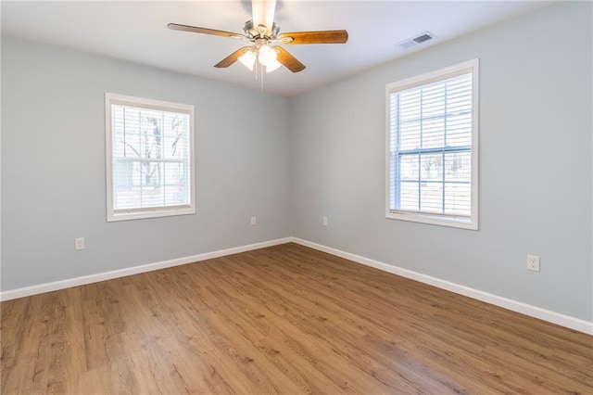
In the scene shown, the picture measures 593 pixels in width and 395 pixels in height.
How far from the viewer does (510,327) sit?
222 centimetres

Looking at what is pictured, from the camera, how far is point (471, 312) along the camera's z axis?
247 cm

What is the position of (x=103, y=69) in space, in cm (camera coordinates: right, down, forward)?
(-215, -143, 318)

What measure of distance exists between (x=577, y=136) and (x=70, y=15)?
4142 mm

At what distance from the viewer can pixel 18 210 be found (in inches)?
109

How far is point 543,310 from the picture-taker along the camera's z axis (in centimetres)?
234

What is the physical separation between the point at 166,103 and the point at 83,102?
2.81 ft

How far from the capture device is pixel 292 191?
498 cm

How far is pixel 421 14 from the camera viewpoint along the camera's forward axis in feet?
7.72

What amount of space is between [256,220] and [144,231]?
5.32 feet

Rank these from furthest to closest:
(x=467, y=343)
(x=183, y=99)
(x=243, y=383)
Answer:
(x=183, y=99), (x=467, y=343), (x=243, y=383)

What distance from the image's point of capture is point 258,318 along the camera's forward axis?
239 cm

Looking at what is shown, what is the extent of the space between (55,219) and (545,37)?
4.78 m

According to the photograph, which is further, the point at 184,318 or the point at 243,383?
the point at 184,318

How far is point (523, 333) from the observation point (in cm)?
213

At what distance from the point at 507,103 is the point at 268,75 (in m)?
2.70

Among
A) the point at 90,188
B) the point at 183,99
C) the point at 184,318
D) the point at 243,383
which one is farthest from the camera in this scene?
the point at 183,99

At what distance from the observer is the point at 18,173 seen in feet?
9.10

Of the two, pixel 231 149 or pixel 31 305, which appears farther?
pixel 231 149

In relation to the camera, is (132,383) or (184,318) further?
(184,318)

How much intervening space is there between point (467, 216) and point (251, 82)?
3232 millimetres

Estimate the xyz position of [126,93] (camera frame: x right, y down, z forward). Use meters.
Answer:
(-1.98, -1.22, 3.33)

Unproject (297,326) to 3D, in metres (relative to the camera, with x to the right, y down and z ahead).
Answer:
(0.01, 1.02, 2.26)
